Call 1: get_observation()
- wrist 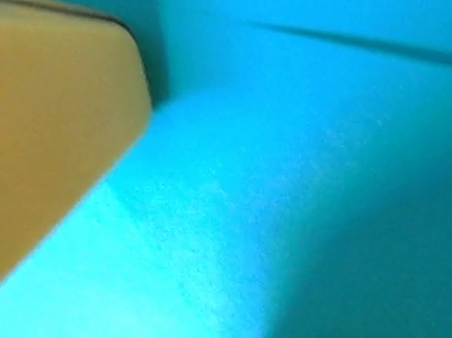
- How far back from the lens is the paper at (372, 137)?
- Around 6.9 centimeters
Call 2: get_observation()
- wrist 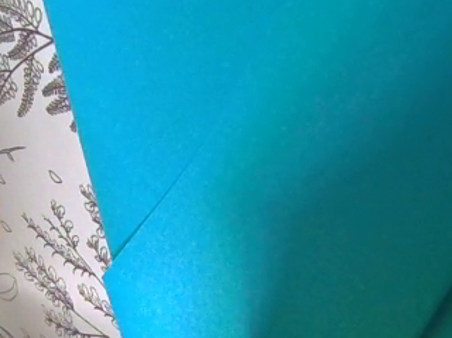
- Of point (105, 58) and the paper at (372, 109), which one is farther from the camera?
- Point (105, 58)
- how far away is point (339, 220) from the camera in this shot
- Around 6.8 centimeters
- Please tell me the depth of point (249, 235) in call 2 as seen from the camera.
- Around 8.0 centimeters
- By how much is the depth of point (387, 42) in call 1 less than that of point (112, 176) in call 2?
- 3.4 centimeters
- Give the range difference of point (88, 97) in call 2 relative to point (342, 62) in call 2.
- Around 3.4 centimeters
